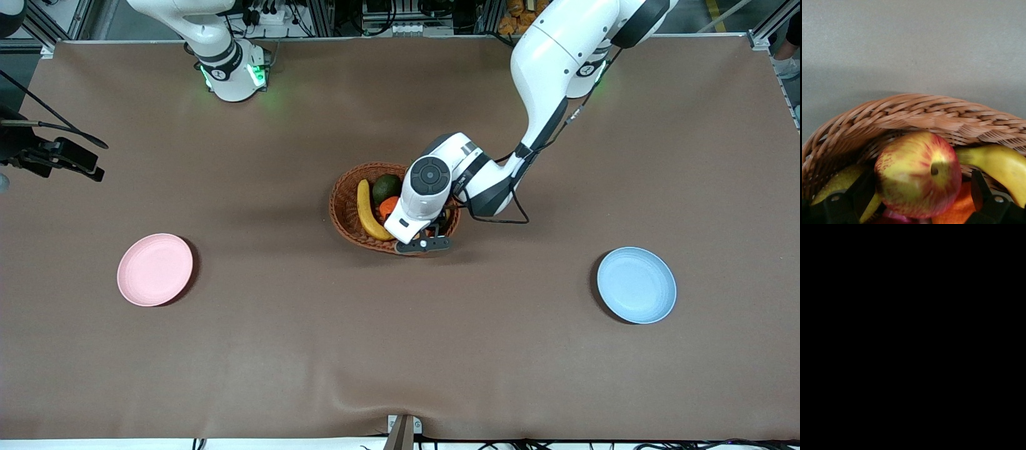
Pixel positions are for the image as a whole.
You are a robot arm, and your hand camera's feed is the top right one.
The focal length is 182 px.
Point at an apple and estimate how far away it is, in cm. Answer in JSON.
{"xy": [910, 177], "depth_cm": 12.8}
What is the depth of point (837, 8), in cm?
17.1
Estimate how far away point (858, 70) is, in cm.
18.5
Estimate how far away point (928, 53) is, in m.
0.185
